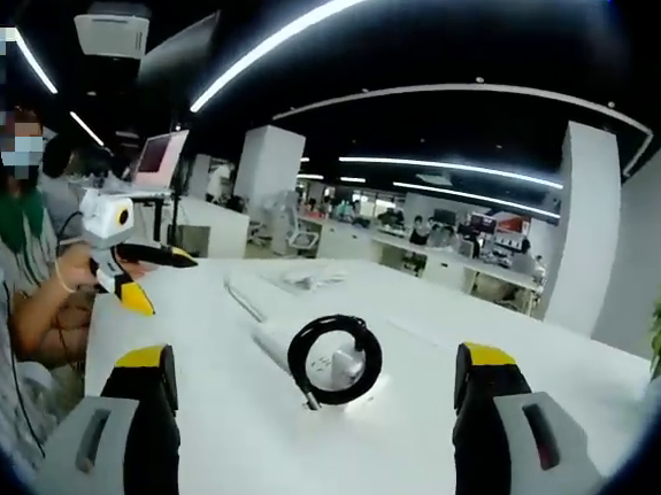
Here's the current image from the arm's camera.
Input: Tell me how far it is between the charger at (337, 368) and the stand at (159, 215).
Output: roughly 1.019 metres
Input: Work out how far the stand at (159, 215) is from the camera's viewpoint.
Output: That's 0.869 metres.
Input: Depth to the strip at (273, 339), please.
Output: The depth is 0.351 metres.
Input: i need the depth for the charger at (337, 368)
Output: It's roughly 0.244 metres from the lens.
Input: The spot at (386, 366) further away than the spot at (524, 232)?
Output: no
